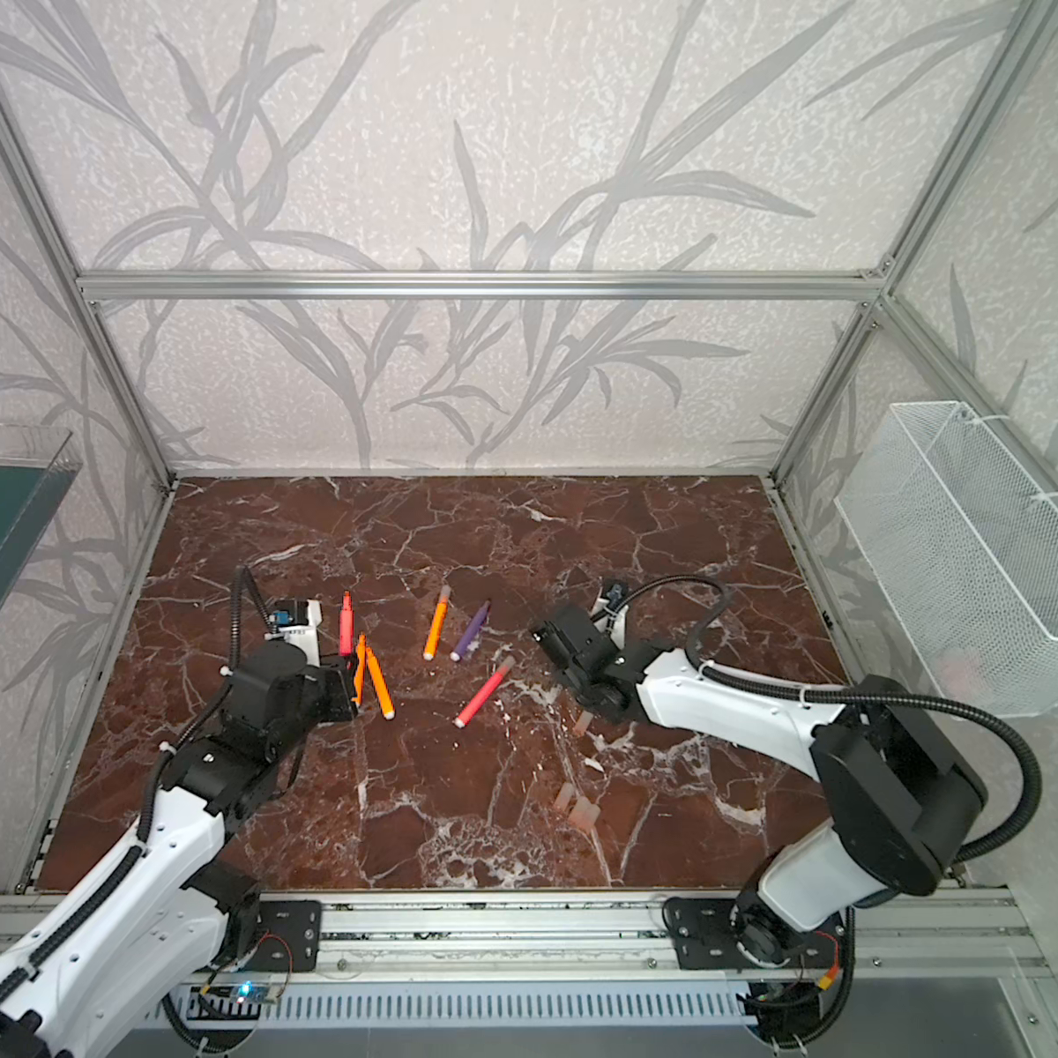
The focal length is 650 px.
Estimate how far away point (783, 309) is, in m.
1.027
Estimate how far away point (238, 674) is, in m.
0.600
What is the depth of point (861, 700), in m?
0.498
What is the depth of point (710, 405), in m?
1.171
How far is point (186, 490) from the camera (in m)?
1.226
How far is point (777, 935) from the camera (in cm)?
65.0
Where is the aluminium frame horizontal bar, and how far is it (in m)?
(91, 284), 0.955 m
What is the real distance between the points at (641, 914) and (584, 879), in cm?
7.9
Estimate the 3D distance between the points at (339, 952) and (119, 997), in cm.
29.1
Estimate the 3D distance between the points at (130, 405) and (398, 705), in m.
0.684
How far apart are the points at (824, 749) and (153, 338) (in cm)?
105.3
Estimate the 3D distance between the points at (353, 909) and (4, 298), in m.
0.890
